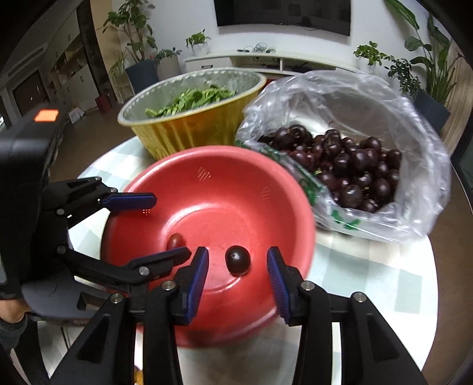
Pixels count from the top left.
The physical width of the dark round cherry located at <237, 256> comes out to 2.3 centimetres.
